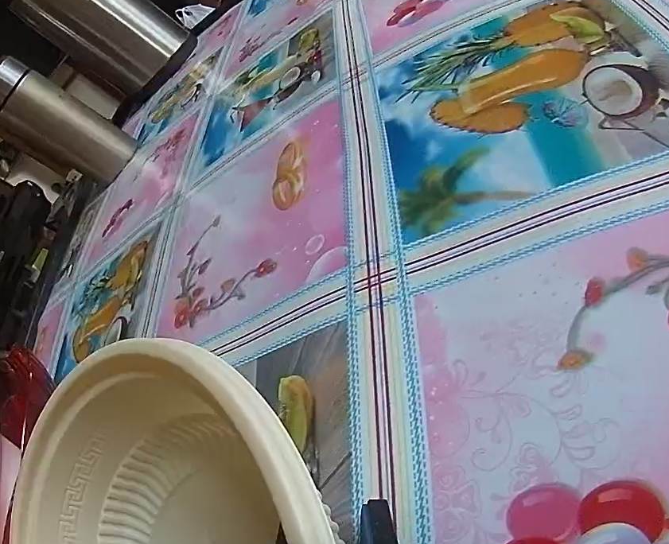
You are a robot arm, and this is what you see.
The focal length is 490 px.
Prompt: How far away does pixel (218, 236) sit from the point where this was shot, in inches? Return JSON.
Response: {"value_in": 10.3}

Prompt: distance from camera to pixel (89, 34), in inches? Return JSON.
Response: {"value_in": 21.2}

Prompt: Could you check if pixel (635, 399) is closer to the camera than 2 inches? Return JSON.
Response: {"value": false}

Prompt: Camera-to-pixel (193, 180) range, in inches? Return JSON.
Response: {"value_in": 12.9}

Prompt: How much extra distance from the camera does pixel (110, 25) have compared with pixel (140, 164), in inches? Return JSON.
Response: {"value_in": 3.7}

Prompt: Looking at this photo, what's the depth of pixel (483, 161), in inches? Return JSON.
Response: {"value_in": 6.7}

